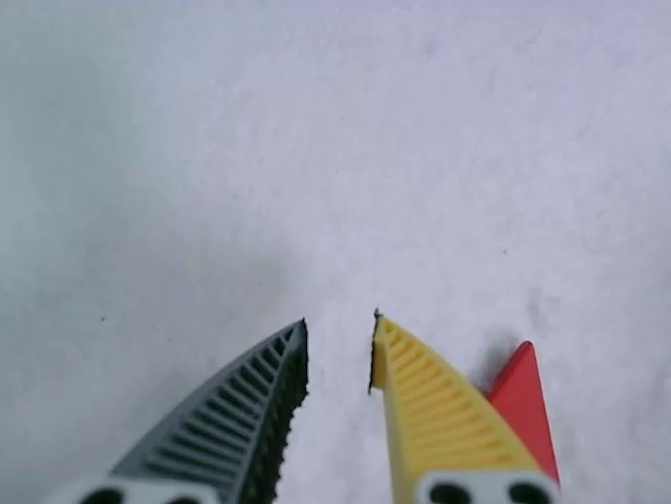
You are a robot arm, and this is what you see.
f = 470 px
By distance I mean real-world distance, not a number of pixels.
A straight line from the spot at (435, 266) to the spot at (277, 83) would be nine centimetres long.
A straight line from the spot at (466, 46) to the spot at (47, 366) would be twenty centimetres long.
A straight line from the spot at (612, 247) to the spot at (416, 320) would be eight centimetres long.
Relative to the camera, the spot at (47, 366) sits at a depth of sixteen centimetres.
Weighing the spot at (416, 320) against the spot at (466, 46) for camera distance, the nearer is the spot at (416, 320).
